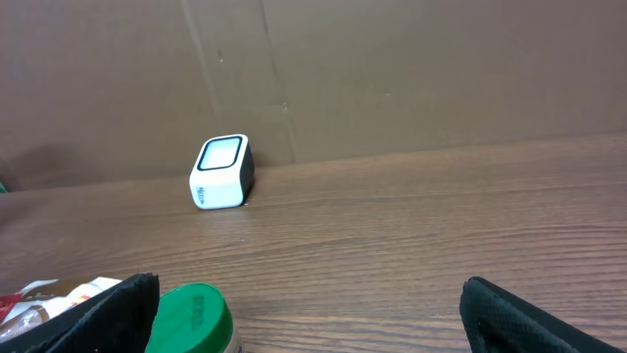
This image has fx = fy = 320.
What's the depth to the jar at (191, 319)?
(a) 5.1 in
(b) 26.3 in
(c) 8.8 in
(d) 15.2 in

(c)

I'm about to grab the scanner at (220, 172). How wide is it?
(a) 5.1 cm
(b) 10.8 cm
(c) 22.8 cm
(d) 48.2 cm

(b)

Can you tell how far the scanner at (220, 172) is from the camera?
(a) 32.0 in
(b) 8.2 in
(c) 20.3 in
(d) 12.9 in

(c)

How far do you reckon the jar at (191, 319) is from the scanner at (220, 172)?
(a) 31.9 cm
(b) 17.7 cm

(a)

